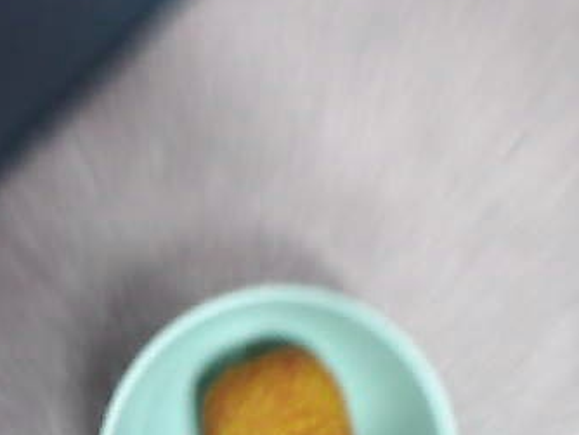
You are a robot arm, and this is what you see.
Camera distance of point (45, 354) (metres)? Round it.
0.32 metres

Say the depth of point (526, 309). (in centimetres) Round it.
34 centimetres

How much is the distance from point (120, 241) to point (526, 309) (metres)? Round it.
0.18 metres

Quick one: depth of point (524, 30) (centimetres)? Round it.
37 centimetres

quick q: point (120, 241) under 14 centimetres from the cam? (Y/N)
N

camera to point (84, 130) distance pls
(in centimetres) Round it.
34 centimetres

